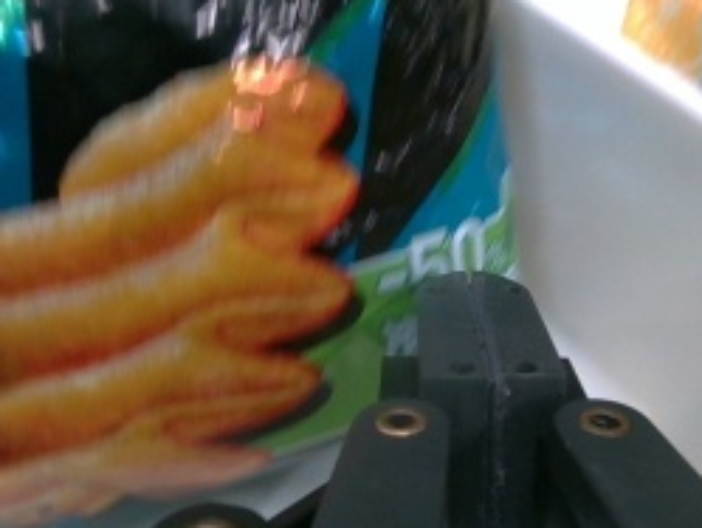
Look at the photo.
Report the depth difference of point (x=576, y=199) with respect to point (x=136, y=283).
~3.0 centimeters
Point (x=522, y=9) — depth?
~11.9 centimeters
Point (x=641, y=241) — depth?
~12.4 centimeters
